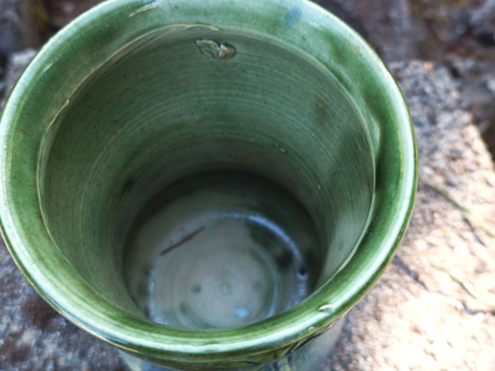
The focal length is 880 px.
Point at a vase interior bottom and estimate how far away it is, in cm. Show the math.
Position in the image: (221, 252)
Opposite edges: (123, 266), (319, 238)
Apparent size = √((319 - 123)² + (266 - 238)²) = 198 px
Actual size ≈ 6.2 cm
Depth = focal length · actual size / apparent size = 880 · 6.2 / 198 = 27.6 cm
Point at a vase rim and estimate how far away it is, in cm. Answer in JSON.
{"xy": [145, 330], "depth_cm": 18.6}
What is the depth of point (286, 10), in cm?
21.5
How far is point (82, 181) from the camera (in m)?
0.230
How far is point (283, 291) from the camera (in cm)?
27.1
